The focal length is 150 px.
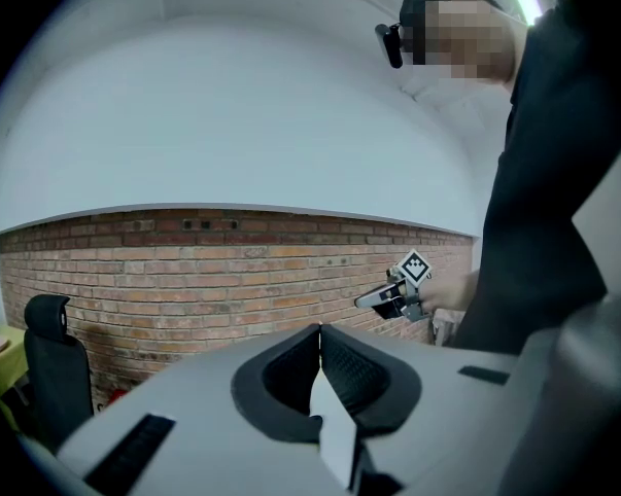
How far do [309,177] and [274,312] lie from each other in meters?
0.609

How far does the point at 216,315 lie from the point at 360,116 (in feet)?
4.177

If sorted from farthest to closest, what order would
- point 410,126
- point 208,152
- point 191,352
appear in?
point 410,126
point 191,352
point 208,152

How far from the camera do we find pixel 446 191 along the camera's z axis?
3.596 feet

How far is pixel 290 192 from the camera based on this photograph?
1.869 ft

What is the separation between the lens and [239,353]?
67 millimetres

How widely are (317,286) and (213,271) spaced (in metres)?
0.481

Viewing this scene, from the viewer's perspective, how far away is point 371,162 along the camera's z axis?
0.732 metres

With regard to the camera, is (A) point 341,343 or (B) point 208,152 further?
(B) point 208,152

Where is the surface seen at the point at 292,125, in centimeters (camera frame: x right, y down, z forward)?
(-7.8, -53.7, 57.3)

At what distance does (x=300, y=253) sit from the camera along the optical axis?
73.0cm

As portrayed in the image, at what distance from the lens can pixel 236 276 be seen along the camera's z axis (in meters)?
0.620

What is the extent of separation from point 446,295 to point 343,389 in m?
0.364

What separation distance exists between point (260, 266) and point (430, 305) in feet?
2.047

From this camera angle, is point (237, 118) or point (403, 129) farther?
point (403, 129)

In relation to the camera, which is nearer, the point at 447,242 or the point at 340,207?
the point at 340,207

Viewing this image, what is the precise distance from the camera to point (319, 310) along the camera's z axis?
29.84 inches

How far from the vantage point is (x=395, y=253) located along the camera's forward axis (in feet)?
3.210

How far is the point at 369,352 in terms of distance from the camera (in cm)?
6.6

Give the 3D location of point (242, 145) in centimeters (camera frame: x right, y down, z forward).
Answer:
(-25.7, -38.6, 49.9)

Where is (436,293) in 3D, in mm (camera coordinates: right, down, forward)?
(292, 106, 293)

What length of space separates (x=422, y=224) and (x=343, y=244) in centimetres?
62.4

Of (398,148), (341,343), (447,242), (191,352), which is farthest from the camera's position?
(447,242)
